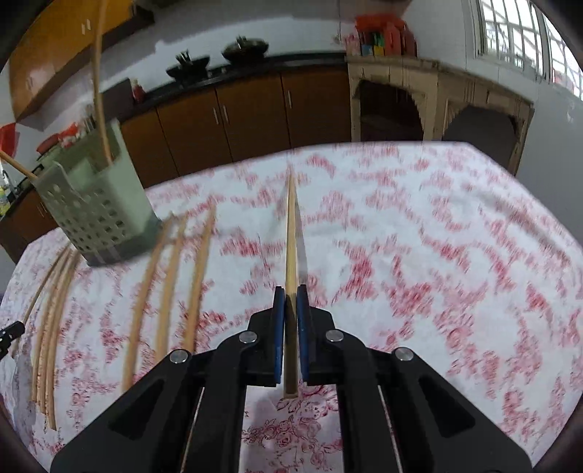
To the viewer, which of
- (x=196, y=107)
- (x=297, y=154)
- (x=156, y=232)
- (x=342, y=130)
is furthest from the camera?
(x=342, y=130)

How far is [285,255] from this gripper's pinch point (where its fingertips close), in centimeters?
7.3

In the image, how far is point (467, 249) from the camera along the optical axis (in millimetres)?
175

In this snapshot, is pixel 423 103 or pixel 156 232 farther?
pixel 423 103

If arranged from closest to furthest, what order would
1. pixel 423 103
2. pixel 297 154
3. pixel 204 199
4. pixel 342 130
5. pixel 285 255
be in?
pixel 285 255, pixel 204 199, pixel 297 154, pixel 423 103, pixel 342 130

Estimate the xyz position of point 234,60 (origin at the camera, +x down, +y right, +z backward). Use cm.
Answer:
(-116.5, -37.9, -111.9)

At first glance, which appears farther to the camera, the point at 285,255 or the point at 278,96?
the point at 278,96

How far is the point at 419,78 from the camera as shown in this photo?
524 millimetres

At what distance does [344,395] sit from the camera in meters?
0.052

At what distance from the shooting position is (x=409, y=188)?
0.258 metres

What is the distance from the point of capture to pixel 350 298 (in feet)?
0.524

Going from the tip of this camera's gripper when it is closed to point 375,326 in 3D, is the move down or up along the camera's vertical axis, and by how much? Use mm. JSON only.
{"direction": "down", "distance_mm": 26}

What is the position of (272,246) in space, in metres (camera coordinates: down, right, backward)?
(0.009, -0.018, -0.208)

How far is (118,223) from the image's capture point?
0.626 feet

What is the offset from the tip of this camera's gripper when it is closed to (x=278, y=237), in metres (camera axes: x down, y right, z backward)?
(-0.035, -0.013, -0.087)

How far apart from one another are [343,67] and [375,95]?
269 mm

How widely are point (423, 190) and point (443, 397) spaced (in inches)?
10.51

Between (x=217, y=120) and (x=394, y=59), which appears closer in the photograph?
(x=394, y=59)

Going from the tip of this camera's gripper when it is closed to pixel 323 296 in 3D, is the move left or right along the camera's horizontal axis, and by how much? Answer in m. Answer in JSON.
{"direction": "right", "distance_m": 0.023}

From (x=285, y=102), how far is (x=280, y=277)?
129.4 cm

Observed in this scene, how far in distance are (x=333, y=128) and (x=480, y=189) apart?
126.1cm

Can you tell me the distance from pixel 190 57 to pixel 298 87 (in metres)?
0.976

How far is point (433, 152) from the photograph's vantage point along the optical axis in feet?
1.116

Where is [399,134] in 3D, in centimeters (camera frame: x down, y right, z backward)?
(-50.4, 53.2, -93.3)

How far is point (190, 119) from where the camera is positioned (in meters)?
1.118

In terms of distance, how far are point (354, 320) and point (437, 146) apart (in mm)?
416

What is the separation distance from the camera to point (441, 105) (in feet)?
1.692
